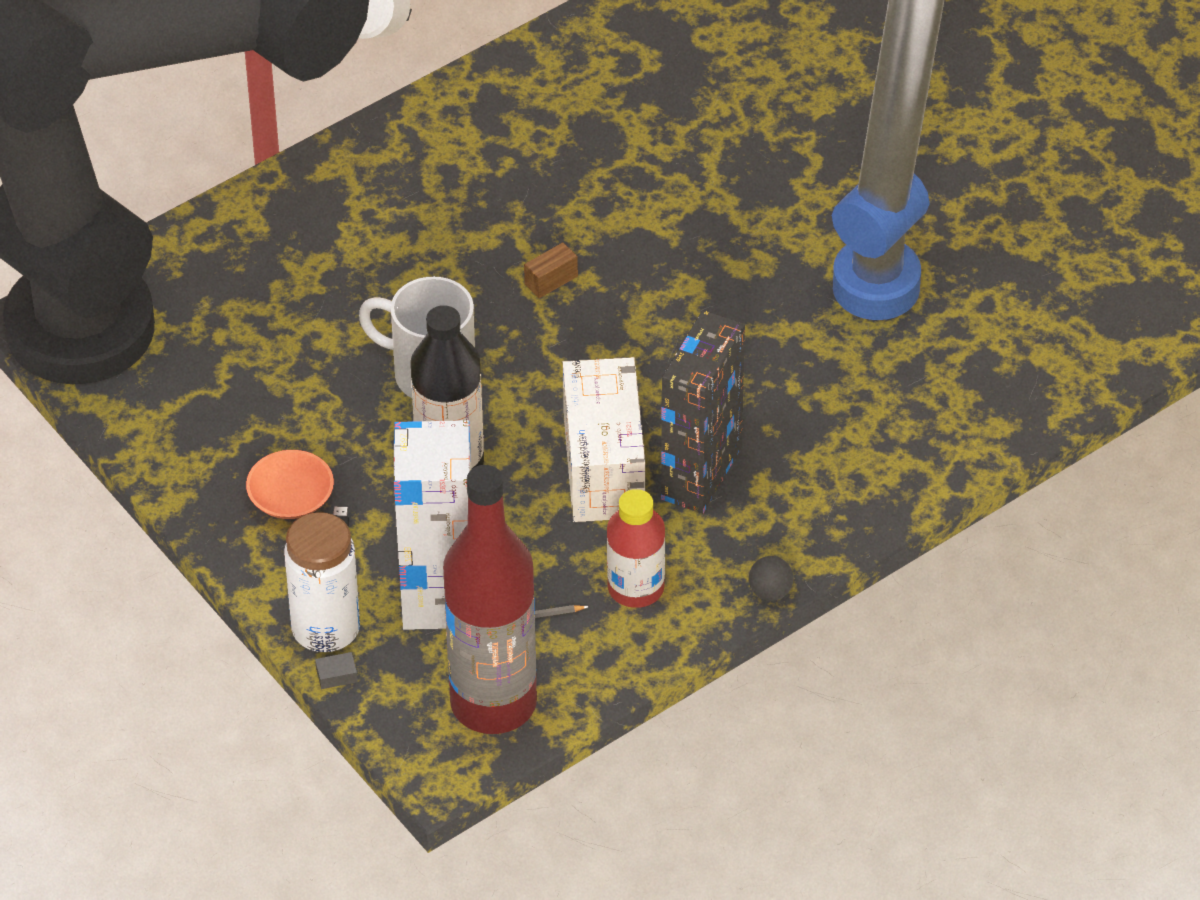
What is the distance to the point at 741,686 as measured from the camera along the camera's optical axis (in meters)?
4.872

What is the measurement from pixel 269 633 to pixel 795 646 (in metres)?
0.905

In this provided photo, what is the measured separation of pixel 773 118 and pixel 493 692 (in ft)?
2.589

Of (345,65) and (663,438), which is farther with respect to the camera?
(345,65)

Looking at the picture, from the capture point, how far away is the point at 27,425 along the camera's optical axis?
16.760 feet

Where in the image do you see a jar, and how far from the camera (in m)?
(322, 582), 4.053 m

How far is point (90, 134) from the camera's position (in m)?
5.392

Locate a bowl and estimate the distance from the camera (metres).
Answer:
[289, 484], 4.255 metres

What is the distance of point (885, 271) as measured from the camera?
14.286 ft

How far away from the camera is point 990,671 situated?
4.882 metres

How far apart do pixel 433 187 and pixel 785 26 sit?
0.405 m

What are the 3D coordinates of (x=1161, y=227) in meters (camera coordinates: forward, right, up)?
(4.458, 0.533, 0.211)

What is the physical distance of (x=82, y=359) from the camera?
4.313 metres

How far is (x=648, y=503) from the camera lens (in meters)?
4.092

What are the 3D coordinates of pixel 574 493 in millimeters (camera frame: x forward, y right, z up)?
(4198, -23, -39)

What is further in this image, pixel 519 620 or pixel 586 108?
pixel 586 108

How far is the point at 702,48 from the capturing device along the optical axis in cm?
461.7

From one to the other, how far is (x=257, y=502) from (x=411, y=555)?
0.215m

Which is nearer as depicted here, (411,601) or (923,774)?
(411,601)
